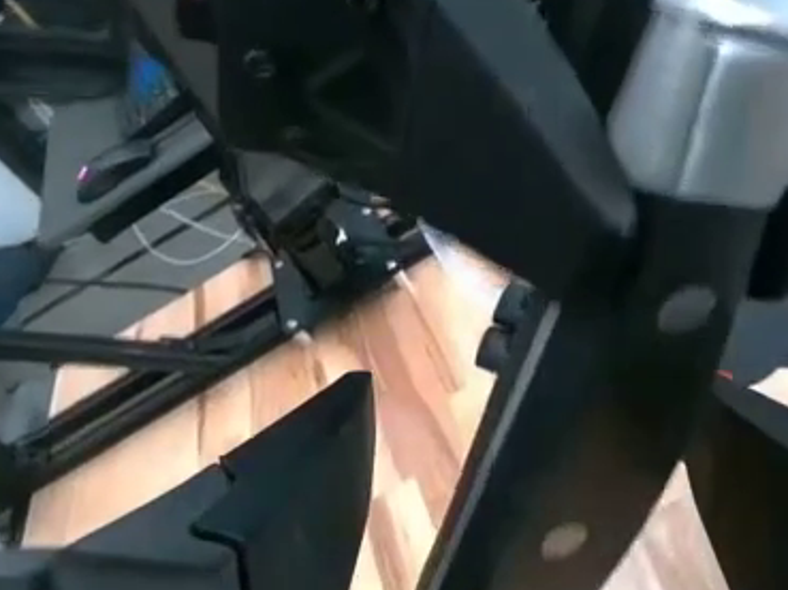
Question: my fingertips and the knife handle at (599,405): how far apart?
Answer: It's 39 mm.

